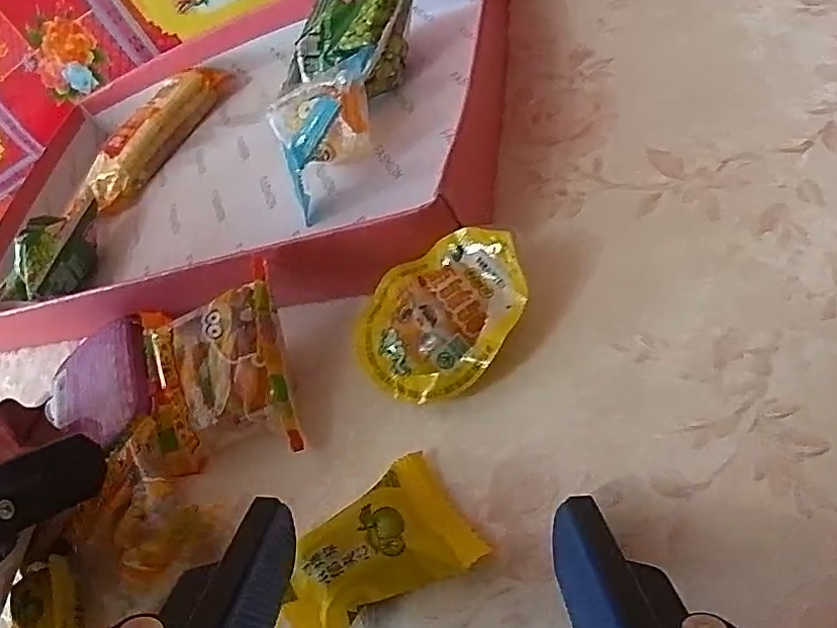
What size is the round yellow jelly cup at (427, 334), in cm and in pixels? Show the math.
Real size ≈ 4.7 cm
Endpoints: (391, 393), (494, 230)
Apparent size = sqrt((494 - 391)^2 + (393 - 230)^2) = 193 px
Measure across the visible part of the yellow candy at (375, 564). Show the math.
Real size ≈ 2.3 cm
Endpoints: (337, 511), (398, 597)
Apparent size = sqrt((398 - 337)^2 + (597 - 511)^2) = 105 px
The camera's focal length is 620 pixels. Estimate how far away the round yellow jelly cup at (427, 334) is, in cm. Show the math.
Depth = focal length * real size / apparent size = 620 * 4.7 / 193 = 15.1 cm
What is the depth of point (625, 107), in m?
0.186
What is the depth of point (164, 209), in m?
0.264
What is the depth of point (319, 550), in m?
0.127
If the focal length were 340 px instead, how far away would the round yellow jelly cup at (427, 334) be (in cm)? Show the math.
Depth = focal length * real size / apparent size = 340 * 4.7 / 193 = 8.3 cm
